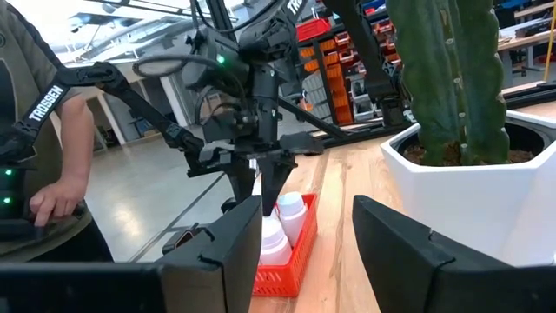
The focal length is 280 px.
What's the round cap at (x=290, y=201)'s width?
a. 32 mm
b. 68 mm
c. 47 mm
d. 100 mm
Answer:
a
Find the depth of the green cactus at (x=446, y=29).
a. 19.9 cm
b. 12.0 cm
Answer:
a
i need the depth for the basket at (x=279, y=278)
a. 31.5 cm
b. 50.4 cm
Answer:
a
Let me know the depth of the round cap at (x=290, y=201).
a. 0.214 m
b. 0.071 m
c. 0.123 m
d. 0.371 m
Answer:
d
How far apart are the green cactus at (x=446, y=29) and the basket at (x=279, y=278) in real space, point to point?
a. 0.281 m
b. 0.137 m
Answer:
a
